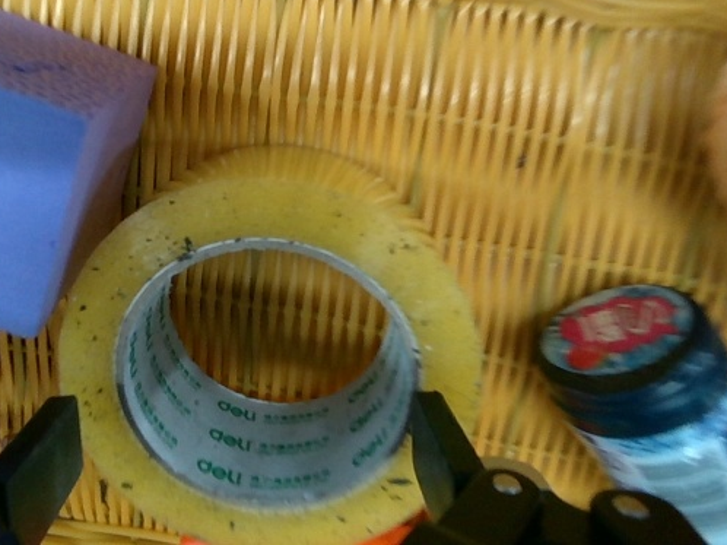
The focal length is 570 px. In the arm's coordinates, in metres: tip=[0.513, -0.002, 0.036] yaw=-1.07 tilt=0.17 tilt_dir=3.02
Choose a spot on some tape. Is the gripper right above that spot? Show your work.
Tape: pixel (231, 468)
Going straight down, the gripper lands at: (261, 347)
Gap right in the image: about -0.005 m
Gap up in the image: about -0.024 m
Image right, in the arm's axes = (cos(yaw), sin(yaw)) = (cos(-1.07), sin(-1.07)) = (0.480, -0.877)
Image up, in the arm's axes = (-sin(yaw), cos(yaw)) = (0.877, 0.480)
Move = gap right * image right + gap up * image up = -0.005 * (0.480, -0.877) + (-0.024) * (0.877, 0.480) = (-0.023, -0.007) m
Target = tip + move = (0.513, -0.002) + (-0.023, -0.007) = (0.490, -0.009) m
Distance to move = sqrt((-0.023)^2 + (-0.007)^2) = 0.024 m
Lined up (within 0.02 m)? 0.024 >= 0.02, so no
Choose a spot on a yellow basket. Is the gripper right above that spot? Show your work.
Yellow basket: pixel (501, 25)
Going straight down, the gripper lands at: (261, 347)
Gap right in the image: about 0.071 m
Gap up in the image: about 0.105 m
Image right, in the arm's axes = (cos(yaw), sin(yaw)) = (cos(-1.07), sin(-1.07)) = (0.480, -0.877)
Image up, in the arm's axes = (-sin(yaw), cos(yaw)) = (0.877, 0.480)
Move = gap right * image right + gap up * image up = 0.071 * (0.480, -0.877) + 0.105 * (0.877, 0.480) = (0.126, -0.012) m
Target = tip + move = (0.513, -0.002) + (0.126, -0.012) = (0.639, -0.014) m
Distance to move = sqrt(0.126^2 + (-0.012)^2) = 0.127 m
Lined up (within 0.02 m)? 0.127 >= 0.02, so no
